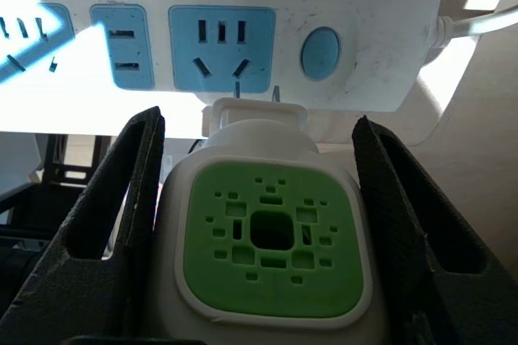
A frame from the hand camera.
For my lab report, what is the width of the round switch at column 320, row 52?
1.3 centimeters
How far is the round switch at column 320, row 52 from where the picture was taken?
15.1 centimeters
